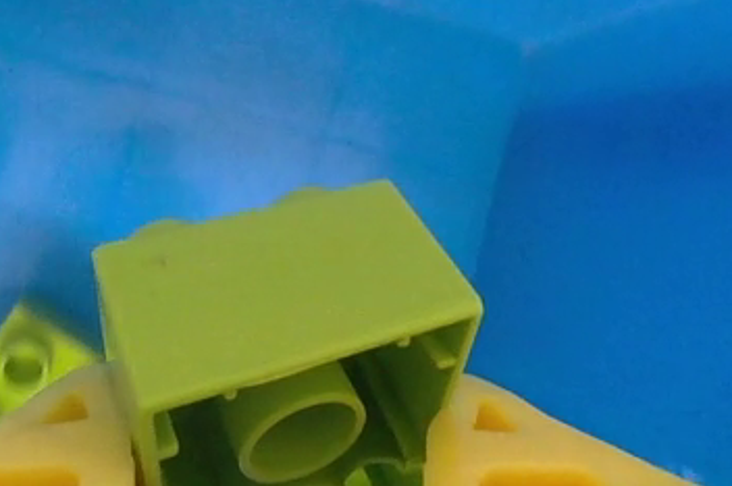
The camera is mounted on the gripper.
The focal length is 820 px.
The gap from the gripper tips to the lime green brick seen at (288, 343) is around 3 centimeters.
